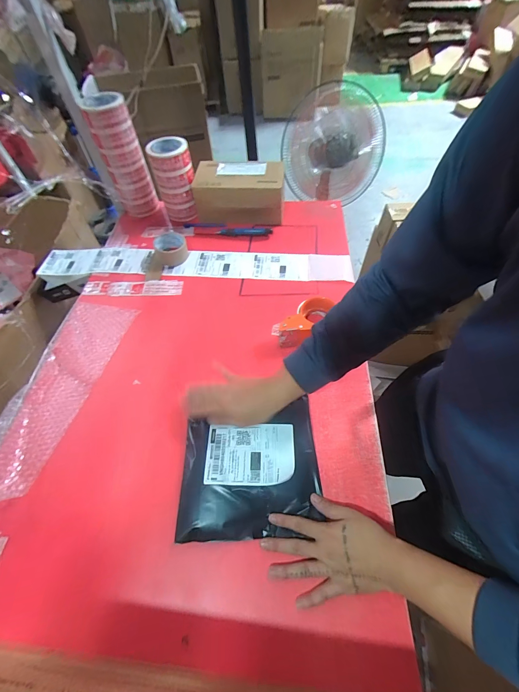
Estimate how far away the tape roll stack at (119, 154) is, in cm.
82.5
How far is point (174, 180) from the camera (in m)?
0.810
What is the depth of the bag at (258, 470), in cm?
49.9
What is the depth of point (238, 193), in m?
0.817
